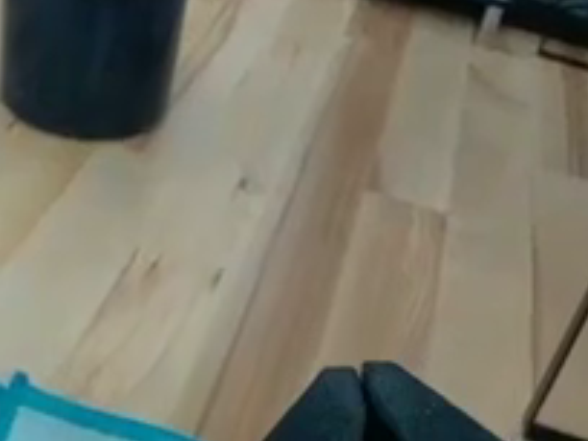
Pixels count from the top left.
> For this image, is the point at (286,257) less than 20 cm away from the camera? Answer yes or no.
no
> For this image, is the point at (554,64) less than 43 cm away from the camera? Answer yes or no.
no
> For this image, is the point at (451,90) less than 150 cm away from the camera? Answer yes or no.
yes
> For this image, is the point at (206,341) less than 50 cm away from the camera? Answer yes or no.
yes
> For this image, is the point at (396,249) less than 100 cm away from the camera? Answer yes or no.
yes
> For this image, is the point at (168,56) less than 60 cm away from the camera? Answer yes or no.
yes
